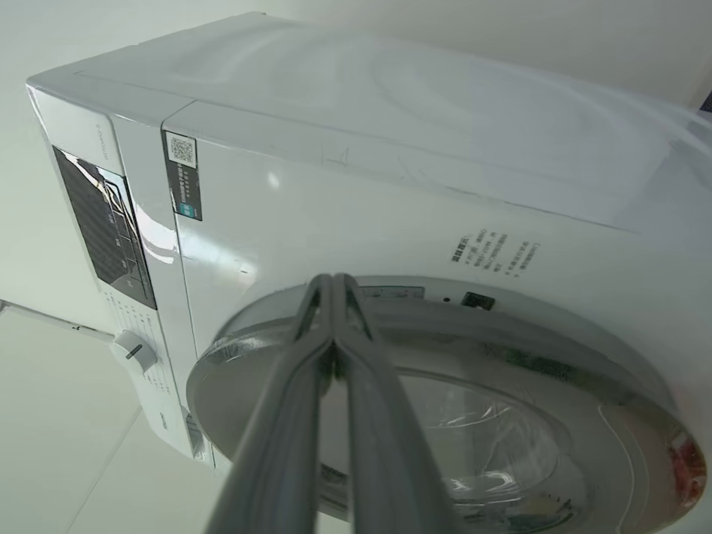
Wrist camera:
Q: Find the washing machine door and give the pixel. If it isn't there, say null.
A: (450, 357)
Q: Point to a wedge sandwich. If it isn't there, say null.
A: null
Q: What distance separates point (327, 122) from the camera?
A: 26.9 cm.
